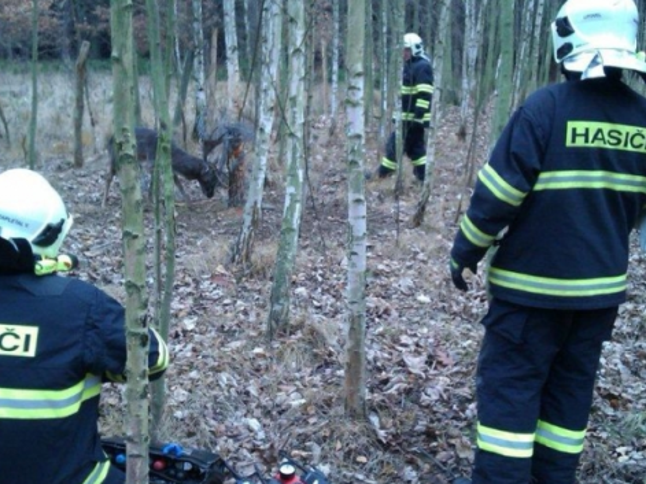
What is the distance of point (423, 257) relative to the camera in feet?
25.1

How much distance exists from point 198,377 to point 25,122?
12.3 m

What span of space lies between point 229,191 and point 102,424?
20.3 ft

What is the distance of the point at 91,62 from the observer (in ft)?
79.0

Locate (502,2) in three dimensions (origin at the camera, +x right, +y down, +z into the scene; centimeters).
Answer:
(95, -127, 384)

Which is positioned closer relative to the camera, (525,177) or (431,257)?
(525,177)

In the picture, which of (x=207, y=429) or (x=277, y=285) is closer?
(x=207, y=429)

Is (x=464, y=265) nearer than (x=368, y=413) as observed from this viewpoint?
Yes

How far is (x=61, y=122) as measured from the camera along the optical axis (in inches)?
612

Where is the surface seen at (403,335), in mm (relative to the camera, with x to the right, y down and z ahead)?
(624, 720, 5580)

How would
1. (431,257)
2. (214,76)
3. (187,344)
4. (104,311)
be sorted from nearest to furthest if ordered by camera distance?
(104,311)
(187,344)
(431,257)
(214,76)

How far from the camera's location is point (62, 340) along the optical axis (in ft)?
7.57

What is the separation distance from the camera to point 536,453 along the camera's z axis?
3.24 meters

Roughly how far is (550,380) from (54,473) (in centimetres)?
206

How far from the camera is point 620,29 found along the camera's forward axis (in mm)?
2906

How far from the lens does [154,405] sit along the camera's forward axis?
390 centimetres

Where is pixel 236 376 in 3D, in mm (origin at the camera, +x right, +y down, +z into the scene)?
(-592, 921, 4933)

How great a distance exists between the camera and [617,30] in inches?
114

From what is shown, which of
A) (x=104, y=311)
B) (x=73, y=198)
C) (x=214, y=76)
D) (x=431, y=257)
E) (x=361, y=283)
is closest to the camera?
(x=104, y=311)

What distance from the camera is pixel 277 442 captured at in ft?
13.7

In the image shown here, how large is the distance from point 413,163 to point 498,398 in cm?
848

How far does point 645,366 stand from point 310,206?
569 centimetres

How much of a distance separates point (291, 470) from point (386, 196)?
7.68 meters
